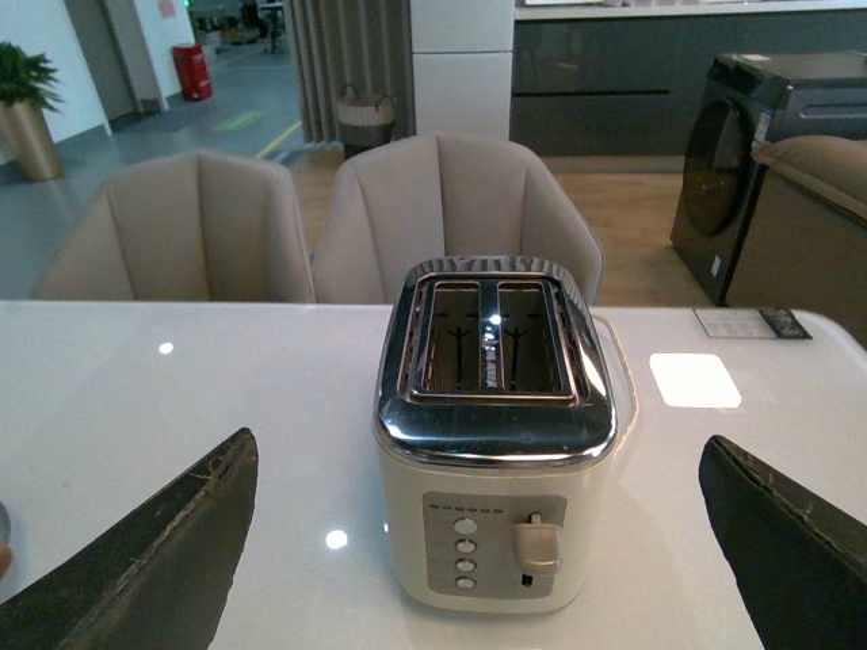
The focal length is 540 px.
**Question:** Measure how far the two-slot toaster sits above or below the gripper's centerline in the wrist view.
**Answer:** Down by 145 millimetres

**Question:** Quick one: lateral offset from the jaws to the two-slot toaster?
**Answer:** Right by 26 millimetres

**Question:** What's the depth of the two-slot toaster in this frame?
**Answer:** ~298 millimetres

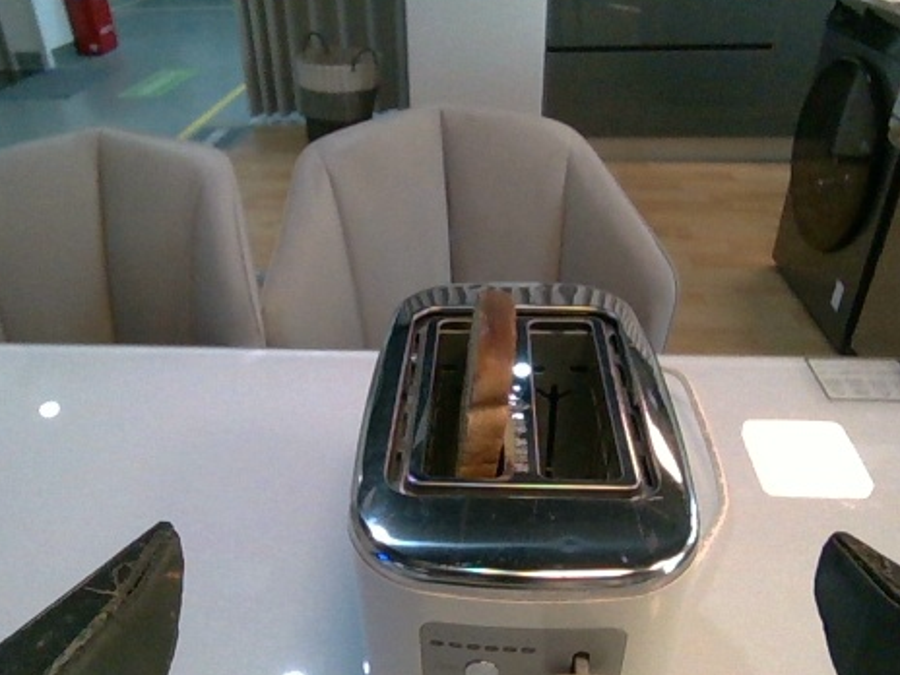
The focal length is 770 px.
**Question:** Measure how far the toaster at (x=524, y=569) sits above or below the gripper's centerline in the wrist view.
**Answer:** Down by 143 millimetres

**Question:** Quick one: lateral offset from the jaws to the toaster at (x=524, y=569)?
**Answer:** Right by 26 millimetres

**Question:** What's the depth of the bread at (x=491, y=383) in this frame?
**Answer:** ~363 millimetres

